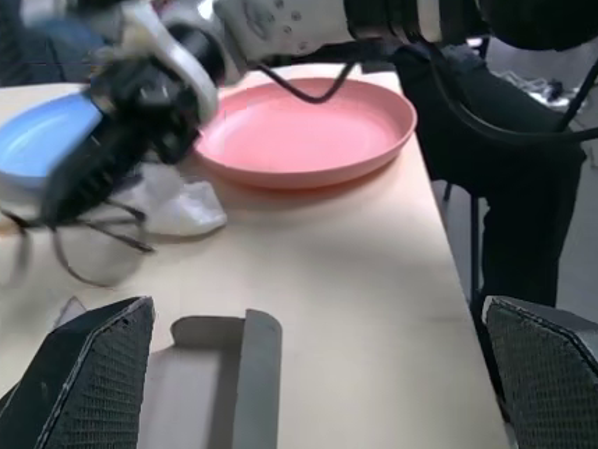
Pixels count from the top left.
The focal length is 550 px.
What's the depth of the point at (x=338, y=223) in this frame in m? 0.395 m
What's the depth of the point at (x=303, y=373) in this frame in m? 0.278 m
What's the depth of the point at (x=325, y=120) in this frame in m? 0.535 m
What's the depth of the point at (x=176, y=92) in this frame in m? 0.307 m
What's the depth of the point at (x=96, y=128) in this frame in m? 0.303 m
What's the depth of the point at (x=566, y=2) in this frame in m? 0.265 m
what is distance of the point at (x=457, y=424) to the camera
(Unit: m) 0.249 m
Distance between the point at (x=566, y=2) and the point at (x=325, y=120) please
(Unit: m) 0.287 m
